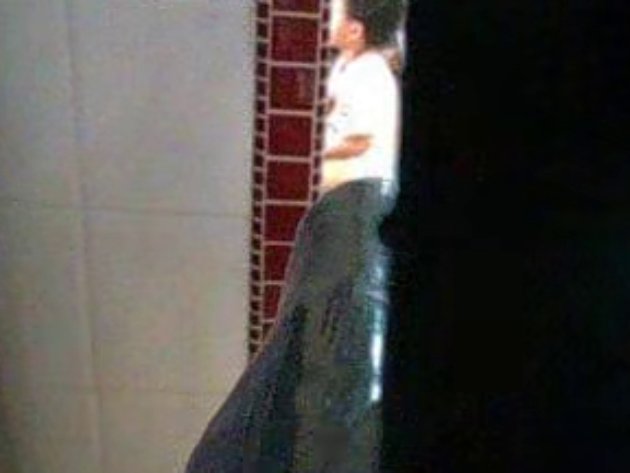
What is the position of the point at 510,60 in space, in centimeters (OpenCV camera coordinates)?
(1.2, -1.1, 5.3)

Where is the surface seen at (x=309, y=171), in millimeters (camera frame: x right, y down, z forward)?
(-5, -69, 948)

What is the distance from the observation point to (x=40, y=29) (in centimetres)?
88.5

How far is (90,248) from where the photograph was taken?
992mm

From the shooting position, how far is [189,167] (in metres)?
0.95

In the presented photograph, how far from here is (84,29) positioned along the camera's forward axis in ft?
2.90

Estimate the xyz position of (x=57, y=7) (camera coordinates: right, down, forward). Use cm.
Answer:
(-24.5, -22.0, 87.4)

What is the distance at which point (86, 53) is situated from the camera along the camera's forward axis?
894 millimetres

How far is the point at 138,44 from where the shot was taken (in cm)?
89.0

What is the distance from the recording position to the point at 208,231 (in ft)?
3.21

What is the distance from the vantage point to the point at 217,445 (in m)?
0.07

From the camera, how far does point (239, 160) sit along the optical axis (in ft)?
3.09
